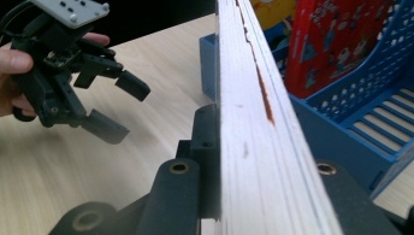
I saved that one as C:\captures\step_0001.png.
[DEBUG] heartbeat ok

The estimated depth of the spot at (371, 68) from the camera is twenty-nine centimetres.
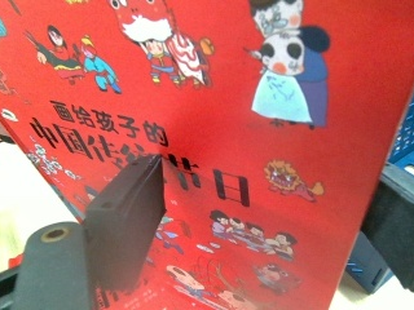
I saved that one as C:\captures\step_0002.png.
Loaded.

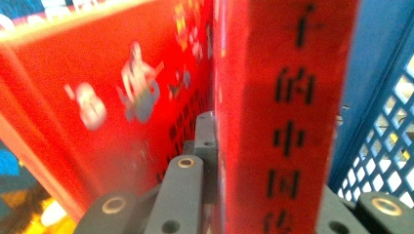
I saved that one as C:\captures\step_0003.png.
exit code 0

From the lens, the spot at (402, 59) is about sixteen centimetres away.
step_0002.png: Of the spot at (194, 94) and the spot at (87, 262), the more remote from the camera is the spot at (194, 94).
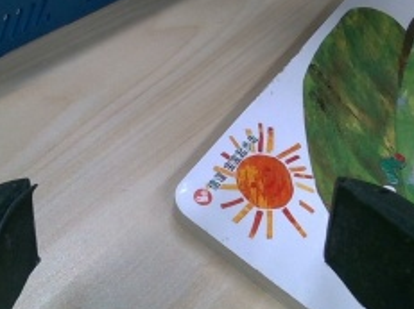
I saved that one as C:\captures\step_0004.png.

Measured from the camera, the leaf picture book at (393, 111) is eighteen centimetres away.
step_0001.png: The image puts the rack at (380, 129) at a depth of thirty-two centimetres.
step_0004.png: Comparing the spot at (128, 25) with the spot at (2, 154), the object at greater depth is the spot at (128, 25).
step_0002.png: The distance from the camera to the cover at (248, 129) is nine centimetres.
